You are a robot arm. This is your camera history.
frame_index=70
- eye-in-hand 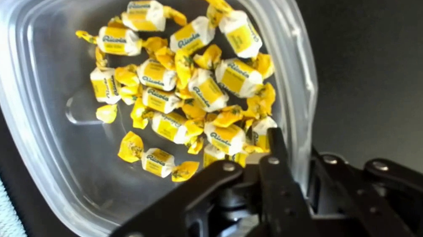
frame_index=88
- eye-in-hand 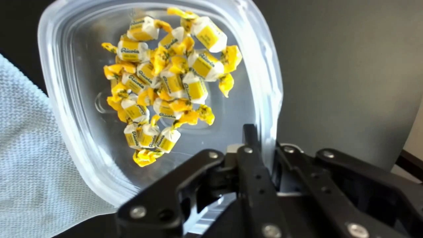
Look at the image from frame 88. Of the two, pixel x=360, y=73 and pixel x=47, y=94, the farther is pixel x=360, y=73.
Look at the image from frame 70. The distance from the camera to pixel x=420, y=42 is 16.3 cm.
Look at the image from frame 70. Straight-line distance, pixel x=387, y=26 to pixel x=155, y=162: 16.1 cm.
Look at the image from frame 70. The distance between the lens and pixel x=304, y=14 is 17.5 cm.
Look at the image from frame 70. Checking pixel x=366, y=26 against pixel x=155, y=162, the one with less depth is pixel x=366, y=26.
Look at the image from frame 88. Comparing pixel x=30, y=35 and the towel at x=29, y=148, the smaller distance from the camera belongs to pixel x=30, y=35.
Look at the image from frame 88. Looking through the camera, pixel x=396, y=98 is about 36.1 cm away.
